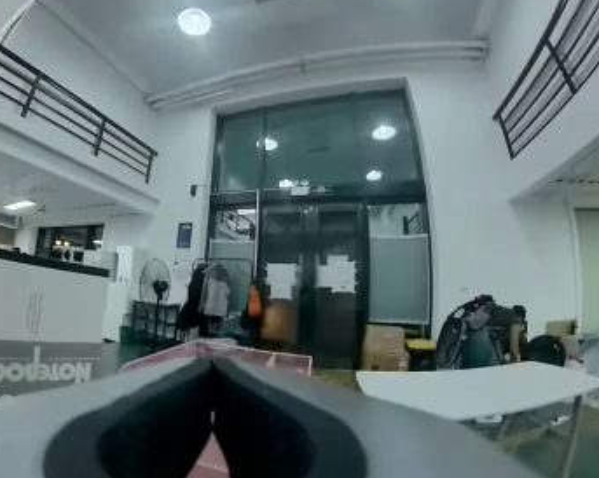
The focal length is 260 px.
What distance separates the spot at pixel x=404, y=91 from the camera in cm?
432 cm
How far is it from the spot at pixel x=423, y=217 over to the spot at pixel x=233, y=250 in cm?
299 cm
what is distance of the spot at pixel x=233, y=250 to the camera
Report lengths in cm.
423 cm
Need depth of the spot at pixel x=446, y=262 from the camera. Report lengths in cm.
357 cm
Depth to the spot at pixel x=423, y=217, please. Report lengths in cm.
400 cm
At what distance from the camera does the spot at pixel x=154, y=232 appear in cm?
416 cm
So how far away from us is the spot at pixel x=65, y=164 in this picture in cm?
243 cm
